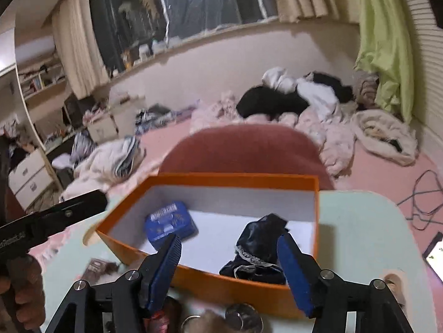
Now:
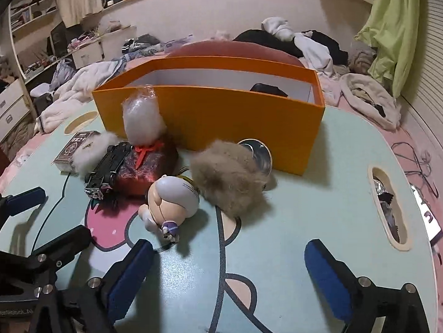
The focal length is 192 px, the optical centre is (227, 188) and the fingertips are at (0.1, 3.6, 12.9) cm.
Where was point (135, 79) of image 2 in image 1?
[136, 199]
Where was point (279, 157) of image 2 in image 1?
[274, 306]
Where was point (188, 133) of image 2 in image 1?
[191, 287]
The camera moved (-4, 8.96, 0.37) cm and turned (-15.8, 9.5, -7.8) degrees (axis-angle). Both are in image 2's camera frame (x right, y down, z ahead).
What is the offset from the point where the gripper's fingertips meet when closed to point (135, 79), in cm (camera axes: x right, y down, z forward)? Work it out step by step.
Same point in image 1: (136, 199)
Lens distortion: too large to triangulate
Depth ≈ 21.4 cm
Right of the camera ≈ -13.0 cm
Down from the camera ≈ -15.4 cm
Offset = (right, down, depth) - fingertips = (-13.0, -15.4, 21.4) - (0.1, 3.6, 12.9) = (-13.1, -19.0, 8.5) cm
If I closed now, would that point be between the fingertips? no
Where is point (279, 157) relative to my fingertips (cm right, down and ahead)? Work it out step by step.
Same point in image 1: (274, 306)
Lens distortion: too large to triangulate
Depth ≈ 15.2 cm
Right of the camera ≈ 4.3 cm
Down from the camera ≈ -2.6 cm
Offset = (right, down, depth) - fingertips = (4.3, -2.6, 15.2) - (0.1, 3.6, 12.9) = (4.2, -6.2, 2.3) cm
If I closed now, would that point be between the fingertips? no
